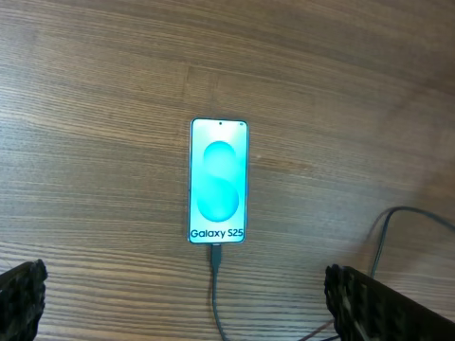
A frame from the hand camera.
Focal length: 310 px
Find the left/right offset of the phone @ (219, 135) relative to the tips of the gripper. Round it. Tell me briefly.
3 cm to the right, approximately.

Checking: how far is the phone from my camera right now? Round it. Answer in a sentence.
The camera is 36 cm from the phone.

